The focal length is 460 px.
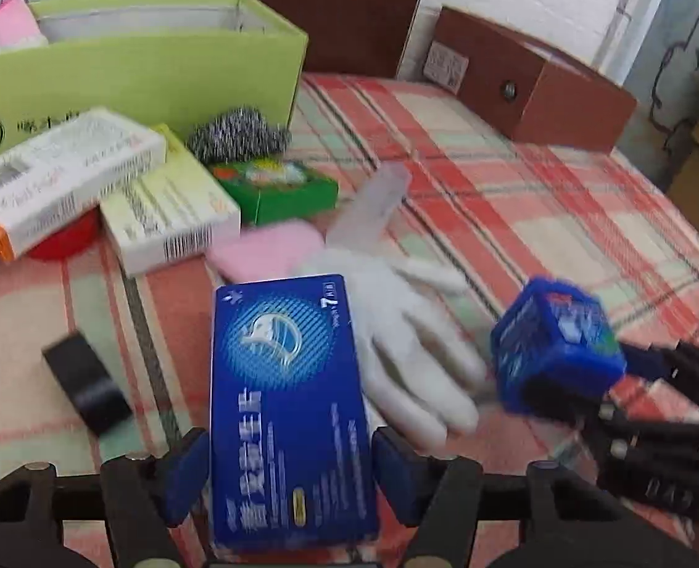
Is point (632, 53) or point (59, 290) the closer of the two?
point (59, 290)

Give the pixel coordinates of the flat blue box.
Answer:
[289,407]

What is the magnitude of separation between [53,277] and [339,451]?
0.575 ft

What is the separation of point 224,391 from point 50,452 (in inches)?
3.22

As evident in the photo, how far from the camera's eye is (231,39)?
0.880ft

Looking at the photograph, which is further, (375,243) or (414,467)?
(375,243)

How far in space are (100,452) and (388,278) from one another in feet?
0.525

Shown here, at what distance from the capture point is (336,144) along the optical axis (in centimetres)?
37.6

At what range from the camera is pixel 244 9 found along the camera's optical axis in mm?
373

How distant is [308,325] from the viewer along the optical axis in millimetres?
165

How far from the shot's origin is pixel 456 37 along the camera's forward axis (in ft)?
1.691

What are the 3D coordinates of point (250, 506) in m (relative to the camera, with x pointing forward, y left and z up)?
(0.125, 0.029, -0.067)

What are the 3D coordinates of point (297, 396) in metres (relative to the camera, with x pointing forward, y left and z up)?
(0.149, 0.017, -0.037)

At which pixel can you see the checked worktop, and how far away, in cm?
(512, 203), 40.1 cm

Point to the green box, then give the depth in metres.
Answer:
(111, 87), 0.251 metres

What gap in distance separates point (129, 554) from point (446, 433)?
0.560ft

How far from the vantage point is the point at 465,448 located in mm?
207

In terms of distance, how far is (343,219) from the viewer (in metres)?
0.294

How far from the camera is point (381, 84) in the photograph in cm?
49.6

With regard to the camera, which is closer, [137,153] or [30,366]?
[30,366]
